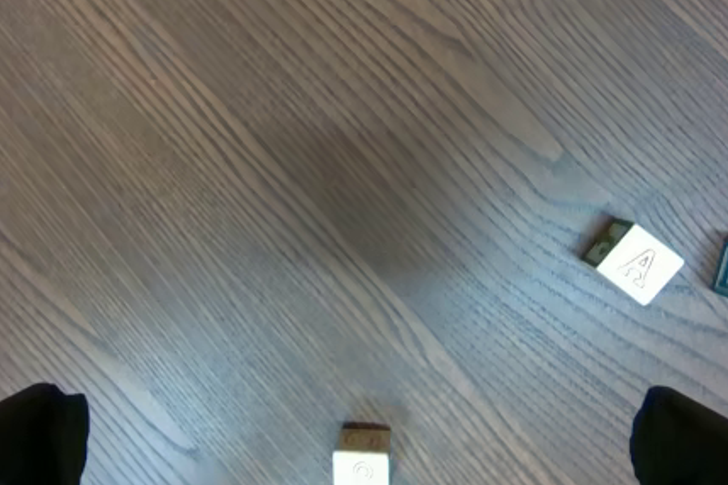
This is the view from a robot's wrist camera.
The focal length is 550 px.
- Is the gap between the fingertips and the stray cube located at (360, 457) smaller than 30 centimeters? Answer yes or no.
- yes
